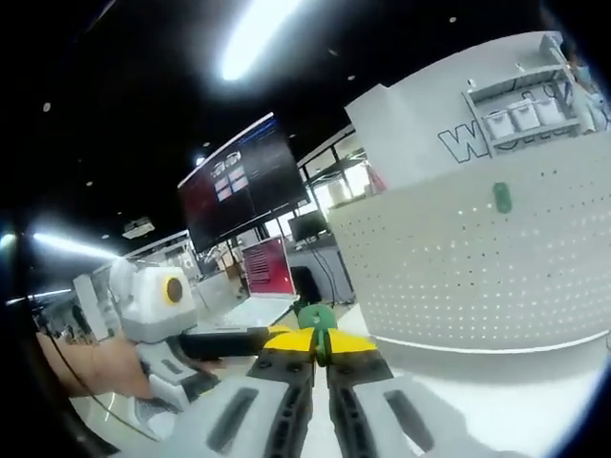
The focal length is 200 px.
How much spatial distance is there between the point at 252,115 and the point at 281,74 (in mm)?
810

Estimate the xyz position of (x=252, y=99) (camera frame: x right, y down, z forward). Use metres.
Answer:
(-0.823, -1.700, 2.028)

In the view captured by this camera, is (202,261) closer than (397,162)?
No

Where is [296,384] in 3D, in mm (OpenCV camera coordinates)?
(-7, 50, 55)

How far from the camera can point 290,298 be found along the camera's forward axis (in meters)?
0.739

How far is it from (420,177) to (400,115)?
0.911 metres

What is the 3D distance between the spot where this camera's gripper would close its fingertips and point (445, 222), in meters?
0.258

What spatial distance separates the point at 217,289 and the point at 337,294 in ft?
9.380

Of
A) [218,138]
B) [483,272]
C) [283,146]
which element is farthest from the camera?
[218,138]

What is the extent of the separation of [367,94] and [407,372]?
3196mm

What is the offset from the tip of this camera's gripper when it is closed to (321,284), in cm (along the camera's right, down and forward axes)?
(3.3, 63.0, 259.0)

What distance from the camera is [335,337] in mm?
94

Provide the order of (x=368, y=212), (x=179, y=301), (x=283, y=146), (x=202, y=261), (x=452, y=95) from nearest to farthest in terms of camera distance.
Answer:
(x=179, y=301), (x=368, y=212), (x=283, y=146), (x=452, y=95), (x=202, y=261)

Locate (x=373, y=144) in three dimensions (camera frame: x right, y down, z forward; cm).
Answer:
(81.0, -131.6, 266.0)

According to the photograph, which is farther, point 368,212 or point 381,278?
point 381,278

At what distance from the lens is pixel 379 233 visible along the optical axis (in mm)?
389

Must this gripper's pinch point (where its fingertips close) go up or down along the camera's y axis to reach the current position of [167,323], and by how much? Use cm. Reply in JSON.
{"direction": "down", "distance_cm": 2.1}

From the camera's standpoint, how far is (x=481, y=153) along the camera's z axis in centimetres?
172.2

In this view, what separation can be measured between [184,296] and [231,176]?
63.4cm

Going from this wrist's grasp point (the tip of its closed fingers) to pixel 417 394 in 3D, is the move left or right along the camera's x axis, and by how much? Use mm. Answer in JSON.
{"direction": "right", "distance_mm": 22}

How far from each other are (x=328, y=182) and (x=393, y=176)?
2.128 metres

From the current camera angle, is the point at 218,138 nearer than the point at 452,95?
No

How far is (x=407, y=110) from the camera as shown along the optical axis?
2.215 metres

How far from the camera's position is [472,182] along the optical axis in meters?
0.226

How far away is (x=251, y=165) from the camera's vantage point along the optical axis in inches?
25.80

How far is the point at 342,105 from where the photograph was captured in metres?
2.737

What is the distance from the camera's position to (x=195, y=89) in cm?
139.3
